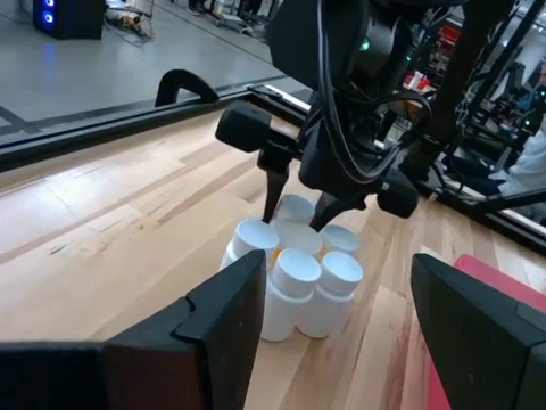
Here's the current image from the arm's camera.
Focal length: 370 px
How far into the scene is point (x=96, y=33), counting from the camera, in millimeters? 3320 mm.
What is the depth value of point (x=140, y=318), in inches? 11.1 in.
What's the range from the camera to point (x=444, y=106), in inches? 23.1 in.
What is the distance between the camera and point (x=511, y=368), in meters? 0.058 m.
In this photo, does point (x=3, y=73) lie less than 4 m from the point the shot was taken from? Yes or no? Yes.
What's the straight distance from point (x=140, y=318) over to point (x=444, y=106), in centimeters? 54.7 cm.
